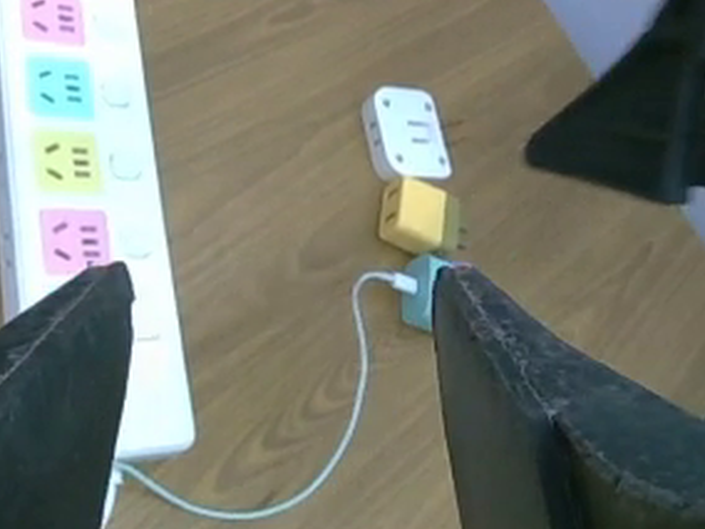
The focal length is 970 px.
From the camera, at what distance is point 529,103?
2.441 ft

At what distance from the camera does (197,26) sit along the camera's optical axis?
0.583 meters

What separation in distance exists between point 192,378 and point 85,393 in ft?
1.268

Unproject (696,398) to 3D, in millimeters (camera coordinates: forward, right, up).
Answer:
(735, 253, -97)

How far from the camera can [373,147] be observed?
0.628 meters

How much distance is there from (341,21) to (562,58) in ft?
0.729

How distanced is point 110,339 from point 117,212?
35.1 centimetres

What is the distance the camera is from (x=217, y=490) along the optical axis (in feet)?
1.619

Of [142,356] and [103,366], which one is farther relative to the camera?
[142,356]

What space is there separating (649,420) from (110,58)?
0.460 m

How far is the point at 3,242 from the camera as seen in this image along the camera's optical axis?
17.94 inches

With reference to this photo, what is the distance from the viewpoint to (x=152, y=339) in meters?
0.466

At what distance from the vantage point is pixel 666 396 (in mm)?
717

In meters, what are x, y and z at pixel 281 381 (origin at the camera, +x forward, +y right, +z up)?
(0.535, -0.039, -0.062)

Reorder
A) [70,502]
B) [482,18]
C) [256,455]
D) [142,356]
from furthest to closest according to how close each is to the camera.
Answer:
[482,18], [256,455], [142,356], [70,502]

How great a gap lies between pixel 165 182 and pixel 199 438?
140mm

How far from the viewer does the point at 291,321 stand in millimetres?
553

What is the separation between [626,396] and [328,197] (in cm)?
50.8

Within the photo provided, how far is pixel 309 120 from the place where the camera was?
2.001 feet

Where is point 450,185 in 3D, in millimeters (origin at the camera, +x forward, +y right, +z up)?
(664, 66, 55)

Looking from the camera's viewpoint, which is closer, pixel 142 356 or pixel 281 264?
pixel 142 356

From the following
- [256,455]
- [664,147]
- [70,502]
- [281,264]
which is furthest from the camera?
[281,264]

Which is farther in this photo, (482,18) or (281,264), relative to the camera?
(482,18)
